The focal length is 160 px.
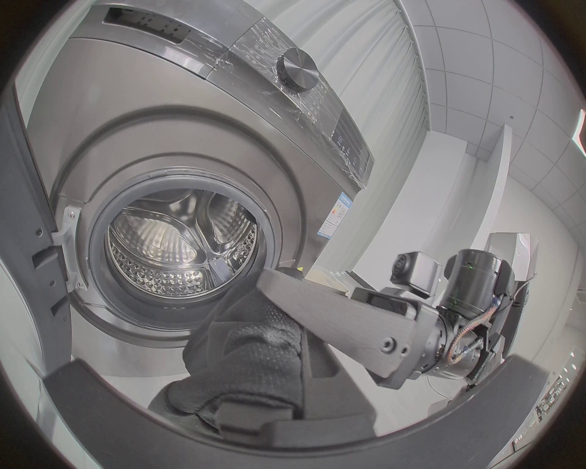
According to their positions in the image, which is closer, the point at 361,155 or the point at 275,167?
the point at 275,167

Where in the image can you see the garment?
(244, 347)

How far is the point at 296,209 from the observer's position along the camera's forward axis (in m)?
0.290

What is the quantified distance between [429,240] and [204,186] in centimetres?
264.5

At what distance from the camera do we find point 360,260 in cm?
234.0

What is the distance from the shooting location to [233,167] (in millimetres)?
193

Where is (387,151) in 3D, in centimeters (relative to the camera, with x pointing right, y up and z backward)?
(95.8, 83.8, -135.0)

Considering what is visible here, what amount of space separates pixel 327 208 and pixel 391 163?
5.690ft

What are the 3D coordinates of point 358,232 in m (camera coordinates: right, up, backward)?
(0.786, 0.020, -1.826)

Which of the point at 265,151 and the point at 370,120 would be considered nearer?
the point at 265,151

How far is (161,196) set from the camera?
35.9 centimetres

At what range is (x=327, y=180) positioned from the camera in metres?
0.290

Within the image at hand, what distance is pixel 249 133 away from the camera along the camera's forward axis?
174 mm

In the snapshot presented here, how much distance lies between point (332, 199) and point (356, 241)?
175.2cm

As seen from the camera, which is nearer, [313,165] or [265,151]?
[265,151]

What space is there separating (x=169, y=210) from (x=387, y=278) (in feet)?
8.246

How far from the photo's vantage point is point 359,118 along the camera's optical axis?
92.7 centimetres

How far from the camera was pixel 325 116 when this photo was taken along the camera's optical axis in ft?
0.684
